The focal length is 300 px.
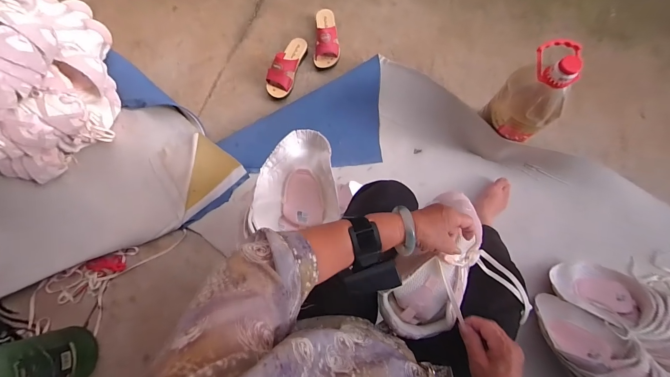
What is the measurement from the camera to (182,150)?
3.134ft

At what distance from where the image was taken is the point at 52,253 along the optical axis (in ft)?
3.032

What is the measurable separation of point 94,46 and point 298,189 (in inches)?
34.40

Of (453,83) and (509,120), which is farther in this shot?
(453,83)

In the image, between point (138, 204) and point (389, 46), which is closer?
point (138, 204)

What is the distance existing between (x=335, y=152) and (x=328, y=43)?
1.225ft

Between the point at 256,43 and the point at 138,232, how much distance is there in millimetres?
765

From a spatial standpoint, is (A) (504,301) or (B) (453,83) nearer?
(A) (504,301)

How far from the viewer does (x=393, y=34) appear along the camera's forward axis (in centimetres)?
111.3

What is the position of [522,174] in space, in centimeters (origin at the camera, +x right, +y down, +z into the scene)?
(60.0, -4.5, 95.9)

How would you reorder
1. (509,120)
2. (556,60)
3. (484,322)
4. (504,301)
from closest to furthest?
(484,322)
(504,301)
(556,60)
(509,120)

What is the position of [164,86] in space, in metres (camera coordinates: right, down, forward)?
(-0.596, -0.358, 1.050)

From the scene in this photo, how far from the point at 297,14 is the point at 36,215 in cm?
110.1

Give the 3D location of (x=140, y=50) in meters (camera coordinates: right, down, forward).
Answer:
(-0.687, -0.487, 1.058)

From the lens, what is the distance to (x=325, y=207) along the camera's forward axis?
0.565 meters

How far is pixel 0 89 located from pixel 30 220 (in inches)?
17.48

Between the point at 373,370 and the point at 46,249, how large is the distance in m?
1.124

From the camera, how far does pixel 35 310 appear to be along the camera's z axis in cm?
87.3

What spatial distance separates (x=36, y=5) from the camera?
841mm

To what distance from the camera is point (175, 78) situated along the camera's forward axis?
1.054 m

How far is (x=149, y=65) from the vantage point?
3.435 feet

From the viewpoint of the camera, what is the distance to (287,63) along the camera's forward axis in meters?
1.008

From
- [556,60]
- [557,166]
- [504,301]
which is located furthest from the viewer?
[557,166]
